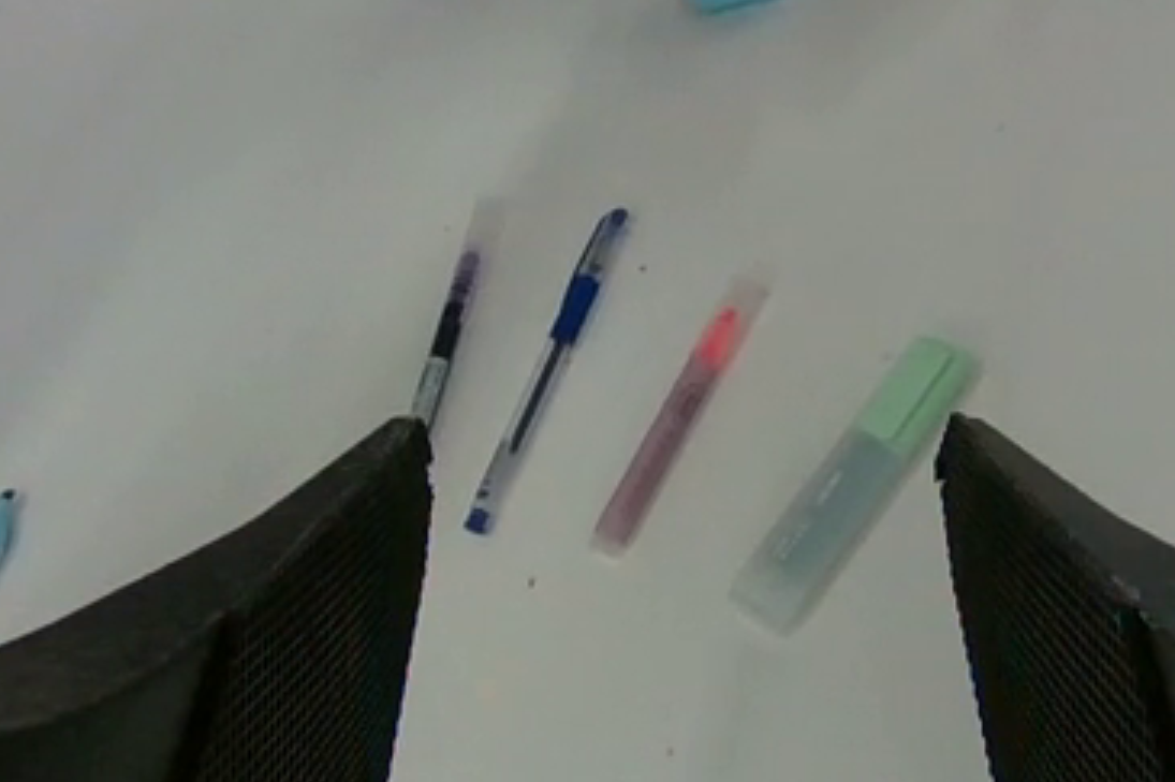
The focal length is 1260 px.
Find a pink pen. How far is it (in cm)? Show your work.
Location: (725, 329)
Opposite edges: (602, 551), (755, 279)
Apparent size = sqrt((755 - 602)^2 + (551 - 279)^2) = 312 px
Actual size ≈ 12.3 cm
Distance = focal length * actual size / apparent size = 1260 * 12.3 / 312 = 49.7 cm
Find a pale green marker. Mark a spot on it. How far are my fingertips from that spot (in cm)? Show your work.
Where the fingertips would meet: at (678, 453), depth ≈ 14.9 cm
Pale green marker: at (835, 513), depth ≈ 43.3 cm
Ahead = object depth - fingertip depth = 43.3 - 14.9 = 28.4 cm
Right of the fingertips ≈ 5.0 cm
Down from the fingertips ≈ 6.1 cm
Straight-line distance = sqrt(ahead^2 + right^2 + down^2) = sqrt(28.4^2 + 5.0^2 + 6.1^2) = 29.5 cm
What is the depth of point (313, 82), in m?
0.657
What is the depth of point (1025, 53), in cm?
53.0
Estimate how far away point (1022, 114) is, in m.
0.511
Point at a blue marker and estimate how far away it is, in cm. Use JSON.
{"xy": [590, 271], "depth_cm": 52.0}
